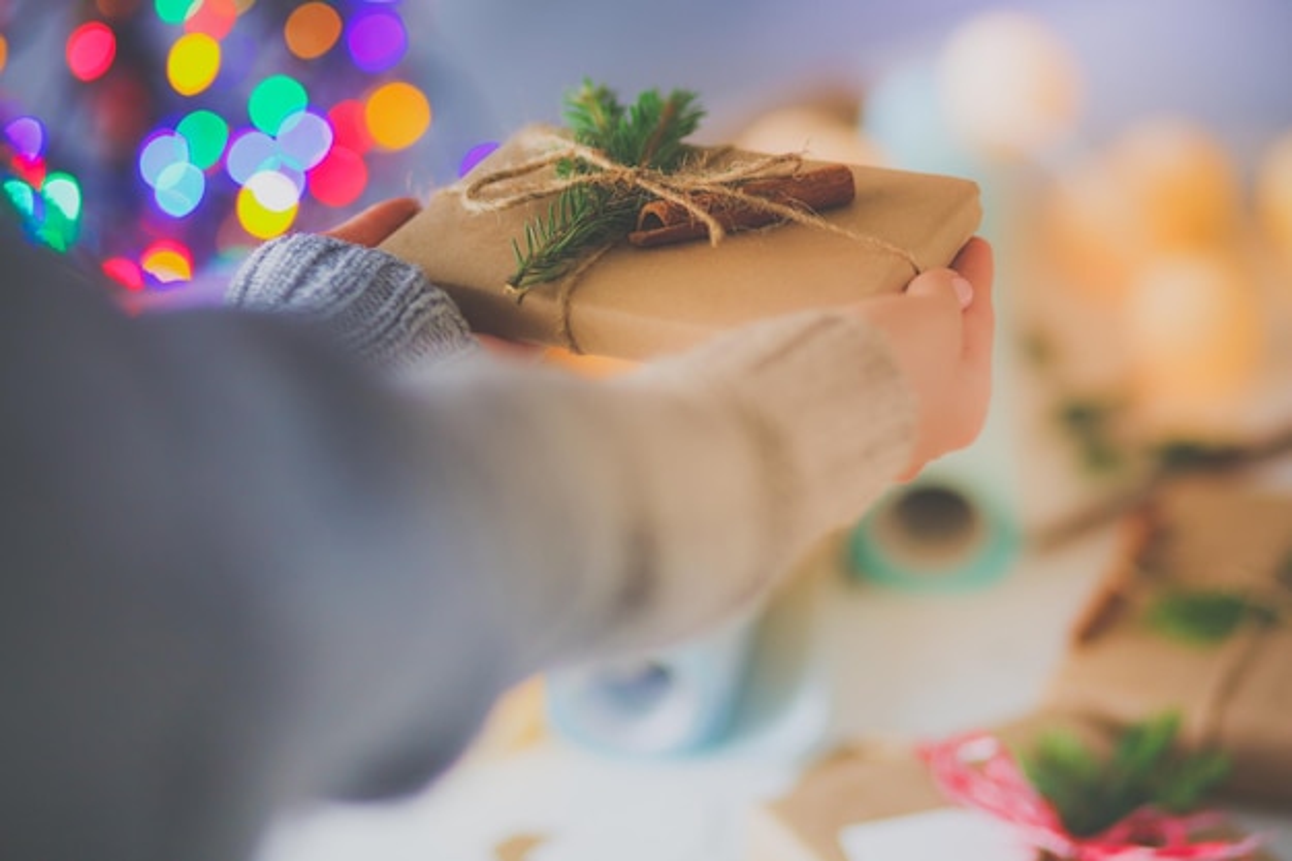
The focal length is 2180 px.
Operator: Is the spot at (281, 572) nearer the camera than the gray knit sleeve at pixel (356, 300), or is it the reverse?
a) the spot at (281, 572)
b) the gray knit sleeve at pixel (356, 300)
Robot: a)
Operator: Is the knitted cuff at pixel (812, 411) nearer the camera than the spot at (232, 591), or is it the reverse?
a) the knitted cuff at pixel (812, 411)
b) the spot at (232, 591)
Robot: b)
Operator: Is the spot at (876, 413) less than 20 inches from the camera?
a) No
b) Yes
Robot: a)
Operator: Checking: how far is the spot at (490, 531) from my camera right now?
a) 26.6 inches
b) 12.9 inches
Robot: a)
Operator: In the actual world, the knitted cuff at pixel (812, 411) is how far from the gray knit sleeve at pixel (356, 300)?
a) 14.3 inches
b) 7.3 inches
Robot: b)
